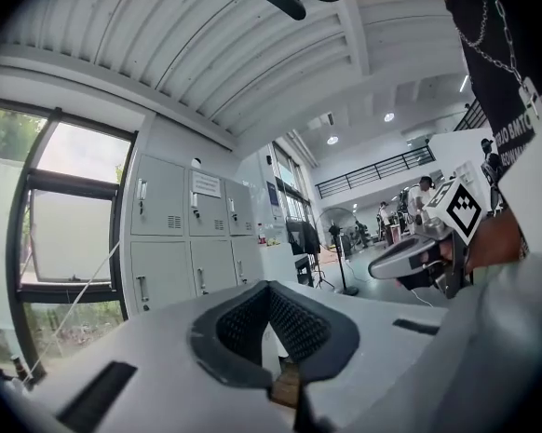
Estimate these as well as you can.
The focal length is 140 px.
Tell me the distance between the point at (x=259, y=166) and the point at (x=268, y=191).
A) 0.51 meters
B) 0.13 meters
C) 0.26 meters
A
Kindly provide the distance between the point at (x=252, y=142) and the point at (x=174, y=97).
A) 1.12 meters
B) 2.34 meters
A
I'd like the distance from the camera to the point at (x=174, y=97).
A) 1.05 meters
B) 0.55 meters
A
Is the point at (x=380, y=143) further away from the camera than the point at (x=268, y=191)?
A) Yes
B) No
A
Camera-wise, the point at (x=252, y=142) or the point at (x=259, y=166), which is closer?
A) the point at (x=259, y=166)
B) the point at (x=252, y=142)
B
